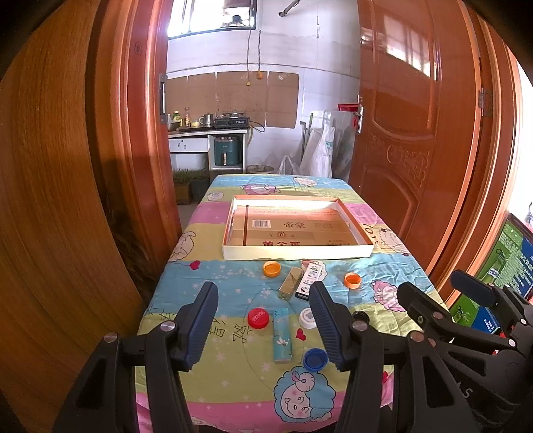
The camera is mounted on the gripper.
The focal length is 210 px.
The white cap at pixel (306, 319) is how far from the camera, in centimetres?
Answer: 26.1 cm
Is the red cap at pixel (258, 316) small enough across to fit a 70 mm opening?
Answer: yes
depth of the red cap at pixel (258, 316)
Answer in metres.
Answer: 0.265 m
